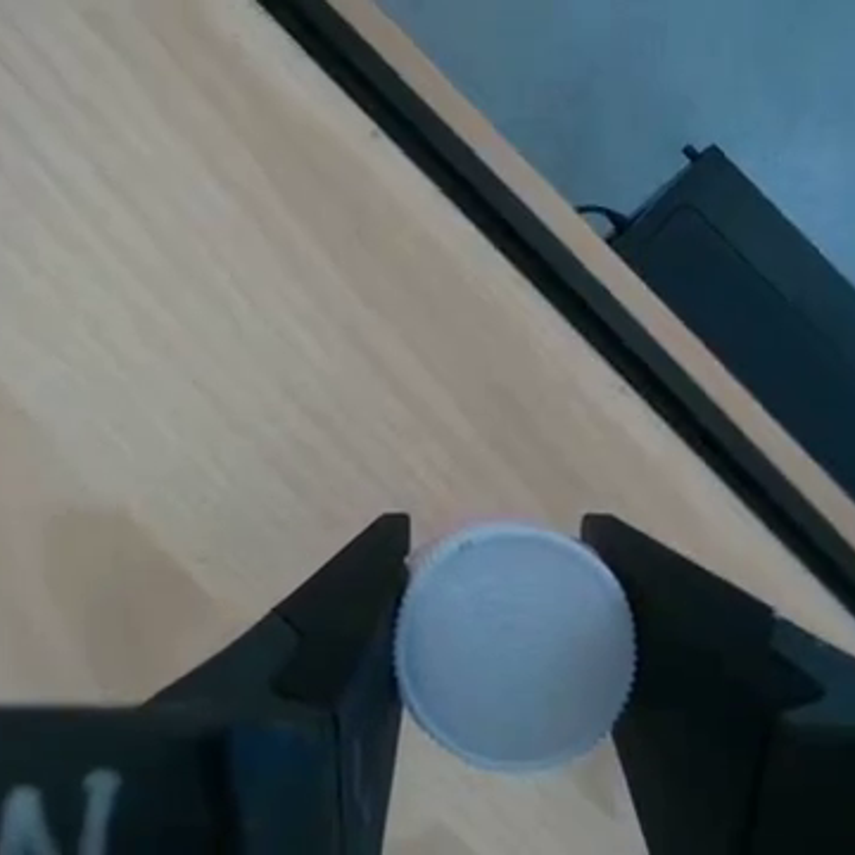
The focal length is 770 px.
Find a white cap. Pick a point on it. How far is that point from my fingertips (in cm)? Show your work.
Where the fingertips would meet: at (493, 555), depth ≈ 10.9 cm
White cap: at (518, 632), depth ≈ 8.4 cm
Ahead = object depth − fingertip depth = 8.4 − 10.9 = -2.5 cm
Right of the fingertips ≈ 0.0 cm
Down from the fingertips ≈ 0.4 cm
Total distance = √(ahead² + right² + down²) = √((-2.5)² + 0.0² + 0.4²) = 2.5 cm
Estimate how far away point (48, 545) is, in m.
0.150
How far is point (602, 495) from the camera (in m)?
0.159
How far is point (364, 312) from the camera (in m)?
0.158
